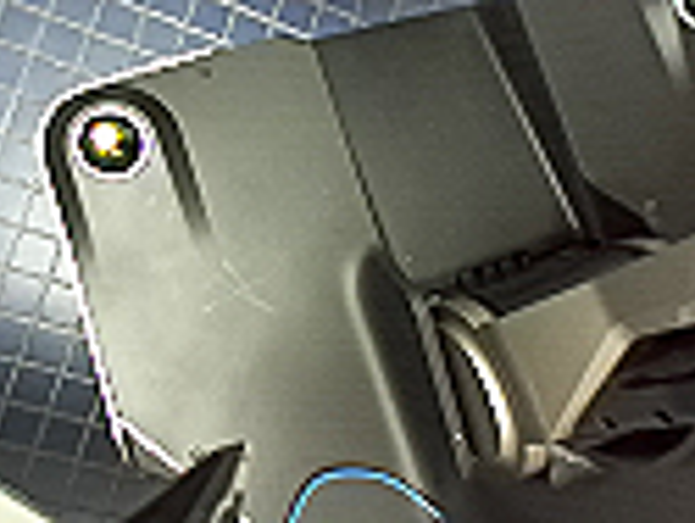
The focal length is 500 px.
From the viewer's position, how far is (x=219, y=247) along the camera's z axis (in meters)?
0.379

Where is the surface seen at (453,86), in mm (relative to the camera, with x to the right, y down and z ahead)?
(101, -168, 490)

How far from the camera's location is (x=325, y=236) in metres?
0.399

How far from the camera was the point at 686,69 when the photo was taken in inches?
20.11

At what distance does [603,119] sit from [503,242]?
147 mm

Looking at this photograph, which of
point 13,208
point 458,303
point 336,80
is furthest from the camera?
point 13,208

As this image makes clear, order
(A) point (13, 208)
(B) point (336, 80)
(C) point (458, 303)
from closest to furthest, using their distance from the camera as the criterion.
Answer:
1. (C) point (458, 303)
2. (B) point (336, 80)
3. (A) point (13, 208)

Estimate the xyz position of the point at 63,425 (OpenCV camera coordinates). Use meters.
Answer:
(-0.370, 0.214, 0.622)

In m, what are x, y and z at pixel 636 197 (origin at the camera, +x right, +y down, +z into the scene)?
(0.264, -0.058, 0.475)

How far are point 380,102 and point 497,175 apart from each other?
12.9 centimetres

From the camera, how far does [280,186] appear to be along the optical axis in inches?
15.58

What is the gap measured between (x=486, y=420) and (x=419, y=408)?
5.6cm

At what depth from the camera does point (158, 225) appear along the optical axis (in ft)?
1.209

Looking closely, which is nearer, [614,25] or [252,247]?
[252,247]

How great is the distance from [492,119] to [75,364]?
0.582 meters

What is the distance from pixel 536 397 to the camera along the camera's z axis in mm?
294

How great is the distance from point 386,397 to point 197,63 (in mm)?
304

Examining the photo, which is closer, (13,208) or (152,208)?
(152,208)

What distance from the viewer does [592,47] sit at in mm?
488

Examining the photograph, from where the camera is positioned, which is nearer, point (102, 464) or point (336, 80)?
point (336, 80)

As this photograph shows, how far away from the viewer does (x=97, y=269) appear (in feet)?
1.167

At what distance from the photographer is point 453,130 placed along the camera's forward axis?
47.9cm

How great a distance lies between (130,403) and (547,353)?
282mm
